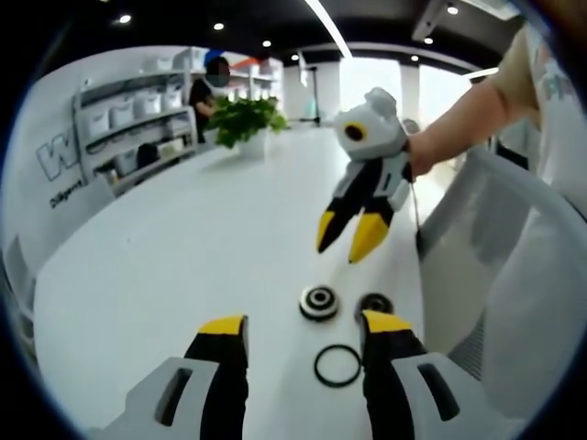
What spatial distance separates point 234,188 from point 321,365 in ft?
1.61

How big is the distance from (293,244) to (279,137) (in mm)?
1220

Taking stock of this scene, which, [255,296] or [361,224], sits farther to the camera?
[255,296]

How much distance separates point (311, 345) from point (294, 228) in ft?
0.68

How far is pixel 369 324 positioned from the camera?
9.0cm

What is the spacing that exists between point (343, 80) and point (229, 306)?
5495 millimetres

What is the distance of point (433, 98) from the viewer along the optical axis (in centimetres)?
315.0

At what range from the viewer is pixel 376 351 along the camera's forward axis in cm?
6.7

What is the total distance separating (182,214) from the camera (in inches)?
16.79

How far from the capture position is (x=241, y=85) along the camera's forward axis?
270.3cm

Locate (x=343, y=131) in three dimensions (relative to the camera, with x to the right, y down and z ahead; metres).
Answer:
(0.049, -0.108, 0.202)

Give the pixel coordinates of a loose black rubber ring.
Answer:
[338,366]

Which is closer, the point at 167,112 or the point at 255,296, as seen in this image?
the point at 255,296

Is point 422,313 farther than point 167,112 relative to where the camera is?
No

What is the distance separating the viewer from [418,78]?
123.75 inches

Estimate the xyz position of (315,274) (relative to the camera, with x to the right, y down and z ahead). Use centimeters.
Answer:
(1.9, 6.4, 25.2)

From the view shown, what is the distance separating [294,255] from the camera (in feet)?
0.94

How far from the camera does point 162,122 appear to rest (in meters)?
1.87
